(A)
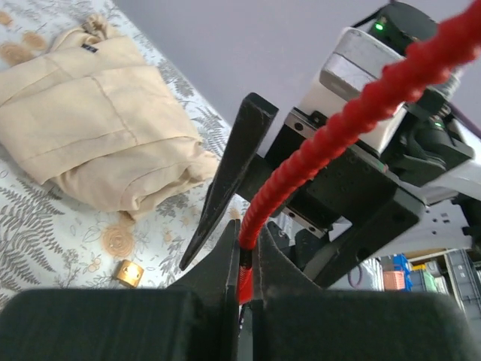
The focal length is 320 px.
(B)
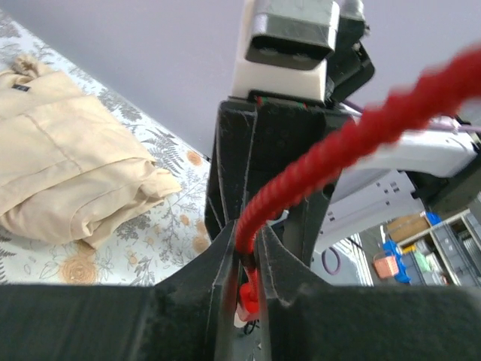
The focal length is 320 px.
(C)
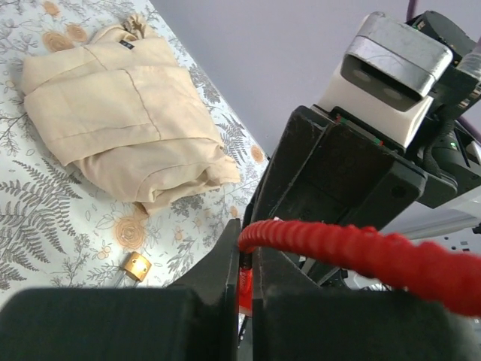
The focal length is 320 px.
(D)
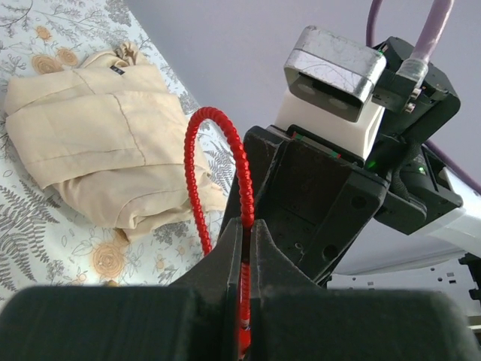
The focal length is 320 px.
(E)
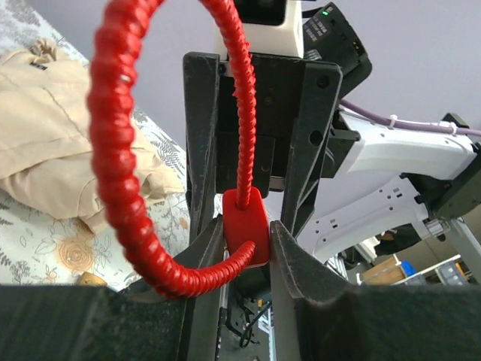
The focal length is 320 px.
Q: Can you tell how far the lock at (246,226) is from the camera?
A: Estimated at 5.4 inches.
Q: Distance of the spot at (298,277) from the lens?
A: It's roughly 3.2 inches from the lens.
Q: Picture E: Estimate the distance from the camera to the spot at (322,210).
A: It's 34.9 inches away.
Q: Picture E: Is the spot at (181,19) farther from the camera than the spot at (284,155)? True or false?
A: true
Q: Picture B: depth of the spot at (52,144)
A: About 16.4 inches from the camera.
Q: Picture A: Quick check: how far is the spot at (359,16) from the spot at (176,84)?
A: They're about 14.3 inches apart.
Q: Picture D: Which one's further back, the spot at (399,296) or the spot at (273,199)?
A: I think the spot at (273,199).
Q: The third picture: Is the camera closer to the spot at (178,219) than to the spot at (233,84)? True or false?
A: true
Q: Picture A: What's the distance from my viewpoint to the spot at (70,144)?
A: Its depth is about 14.5 inches.
